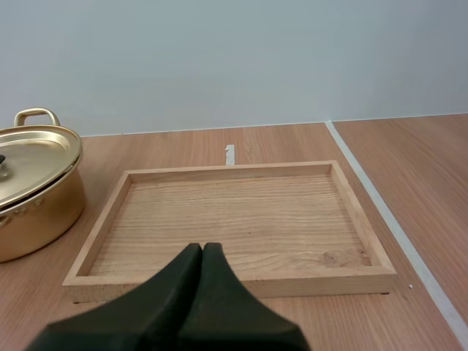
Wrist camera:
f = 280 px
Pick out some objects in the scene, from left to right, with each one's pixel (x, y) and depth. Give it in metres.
gold metal pot: [42, 190]; 0.255 m
wooden tray: [289, 229]; 0.277 m

